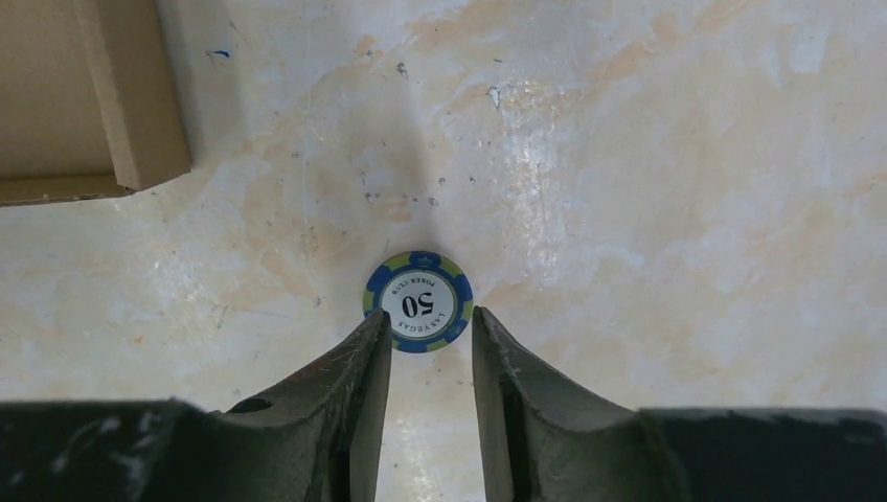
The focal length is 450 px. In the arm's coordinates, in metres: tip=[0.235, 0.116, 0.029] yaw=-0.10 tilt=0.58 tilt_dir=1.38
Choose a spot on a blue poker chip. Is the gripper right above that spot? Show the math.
Blue poker chip: at (416, 284)
Spot straight below the gripper: (430, 303)
Error right in the image ≈ -0.006 m
Error up in the image ≈ 0.006 m
Image right, in the arm's axes = (cos(yaw), sin(yaw)) = (cos(-0.10), sin(-0.10)) = (0.995, -0.100)
Image up, in the arm's axes = (-sin(yaw), cos(yaw)) = (0.100, 0.995)
Move = error right × image right + error up × image up = -0.006 × (0.995, -0.100) + 0.006 × (0.100, 0.995) = (-0.005, 0.007) m
Target = tip + move = (0.235, 0.116) + (-0.005, 0.007) = (0.230, 0.123) m
Length of the move = √((-0.005)² + 0.007²) = 0.009 m
Lined up (within 0.02 m)? 0.009 < 0.02, so yes
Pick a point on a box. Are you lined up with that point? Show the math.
Box: at (93, 143)
Spot straight below the gripper: (430, 303)
Error right in the image ≈ -0.103 m
Error up in the image ≈ 0.055 m
Image right, in the arm's axes = (cos(yaw), sin(yaw)) = (cos(-0.10), sin(-0.10)) = (0.995, -0.100)
Image up, in the arm's axes = (-sin(yaw), cos(yaw)) = (0.100, 0.995)
Move = error right × image right + error up × image up = -0.103 × (0.995, -0.100) + 0.055 × (0.100, 0.995) = (-0.097, 0.065) m
Target = tip + move = (0.235, 0.116) + (-0.097, 0.065) = (0.138, 0.181) m
Length of the move = √((-0.097)² + 0.065²) = 0.117 m
Lined up (within 0.02 m)? 0.117 ≥ 0.02, so no
